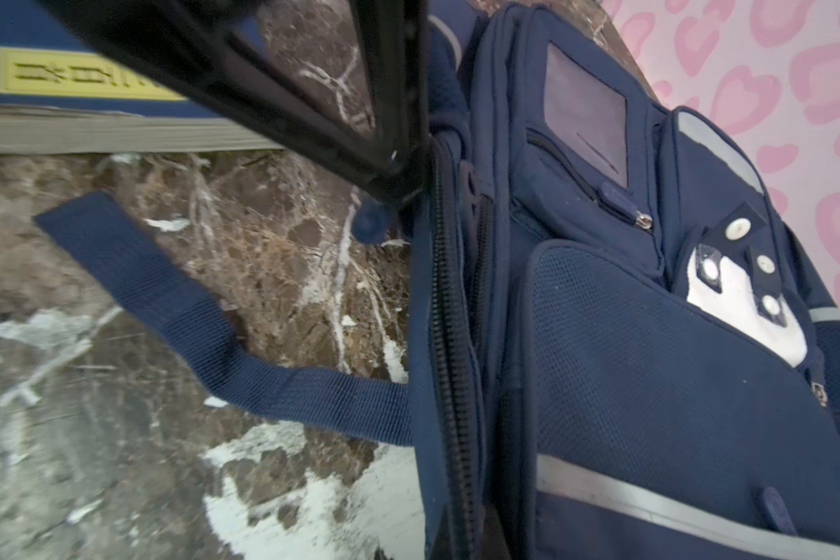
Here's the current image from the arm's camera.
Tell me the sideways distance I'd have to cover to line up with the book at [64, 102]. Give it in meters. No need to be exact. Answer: Left 0.17 m.
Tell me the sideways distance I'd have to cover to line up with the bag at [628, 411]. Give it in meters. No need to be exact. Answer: Right 0.07 m.
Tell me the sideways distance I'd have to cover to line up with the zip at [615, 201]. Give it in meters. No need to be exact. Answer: Right 0.09 m.
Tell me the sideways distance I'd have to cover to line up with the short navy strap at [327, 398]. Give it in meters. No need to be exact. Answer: Left 0.06 m.
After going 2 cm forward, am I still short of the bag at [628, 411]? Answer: Yes.
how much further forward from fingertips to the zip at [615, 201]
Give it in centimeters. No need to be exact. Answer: Approximately 14 cm.
